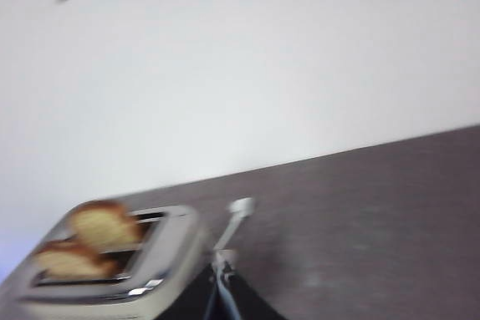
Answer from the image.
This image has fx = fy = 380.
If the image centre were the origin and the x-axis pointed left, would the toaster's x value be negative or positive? positive
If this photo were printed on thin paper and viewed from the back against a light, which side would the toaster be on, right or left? right
